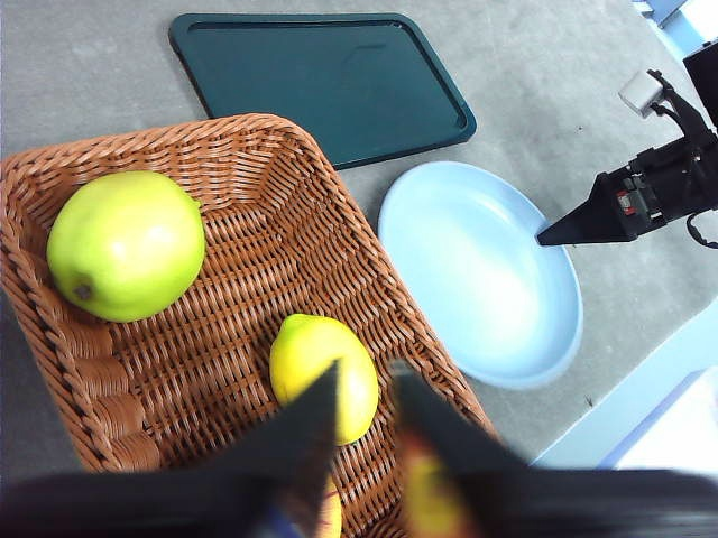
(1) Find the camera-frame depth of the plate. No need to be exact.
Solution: ~17 in
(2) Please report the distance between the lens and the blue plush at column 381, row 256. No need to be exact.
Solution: I can't see the blue plush here.
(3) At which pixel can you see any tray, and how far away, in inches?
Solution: column 321, row 79, 18 in
